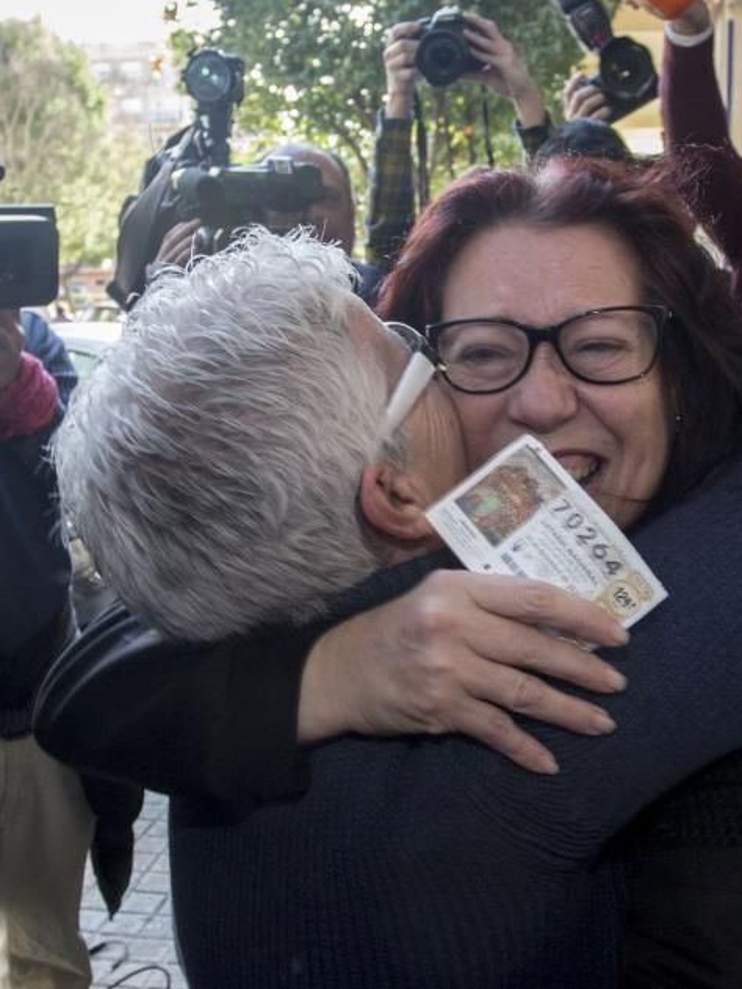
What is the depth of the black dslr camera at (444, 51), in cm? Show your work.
Edges: (432, 15), (458, 80)
Physical size ≈ 15.7 cm
Apparent size = √((458 - 432)² + (80 - 15)²) = 70 px
Focal length ≈ 1250 px
Depth = focal length · physical size / apparent size = 1250 · 15.7 / 70 = 280.4 cm
